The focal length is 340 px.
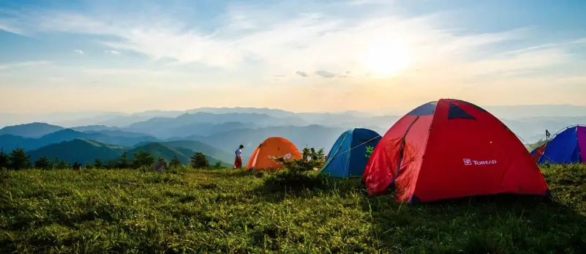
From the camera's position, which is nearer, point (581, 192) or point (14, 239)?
point (14, 239)

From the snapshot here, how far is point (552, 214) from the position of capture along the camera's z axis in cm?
752

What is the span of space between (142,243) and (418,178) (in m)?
6.64

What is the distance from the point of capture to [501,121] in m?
10.0

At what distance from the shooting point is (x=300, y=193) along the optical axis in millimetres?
10523

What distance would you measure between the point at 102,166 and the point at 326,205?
1541cm

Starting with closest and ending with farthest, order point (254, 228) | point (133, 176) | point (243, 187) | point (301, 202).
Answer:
1. point (254, 228)
2. point (301, 202)
3. point (243, 187)
4. point (133, 176)

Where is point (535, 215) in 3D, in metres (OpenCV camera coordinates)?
(5.33, 1.95, 7.58)

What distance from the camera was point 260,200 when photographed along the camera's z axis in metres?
9.46

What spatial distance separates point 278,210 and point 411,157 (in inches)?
165

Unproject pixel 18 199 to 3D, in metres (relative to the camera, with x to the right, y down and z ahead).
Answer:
(-7.06, 1.86, 8.86)

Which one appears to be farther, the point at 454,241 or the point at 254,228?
the point at 254,228

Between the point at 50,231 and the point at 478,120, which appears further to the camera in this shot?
the point at 478,120

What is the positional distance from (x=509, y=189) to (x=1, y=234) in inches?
444

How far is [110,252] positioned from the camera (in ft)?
19.3

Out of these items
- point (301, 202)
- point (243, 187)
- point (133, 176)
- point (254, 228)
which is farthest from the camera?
point (133, 176)

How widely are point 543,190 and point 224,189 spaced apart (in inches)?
355

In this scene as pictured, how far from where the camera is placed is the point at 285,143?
70.7ft

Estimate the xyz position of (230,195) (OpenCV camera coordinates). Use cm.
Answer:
(-183, 200, 1002)

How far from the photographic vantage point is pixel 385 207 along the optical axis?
8.55 metres

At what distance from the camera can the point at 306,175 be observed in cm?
1180

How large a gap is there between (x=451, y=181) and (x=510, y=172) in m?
1.61

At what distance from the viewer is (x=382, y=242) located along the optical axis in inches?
244
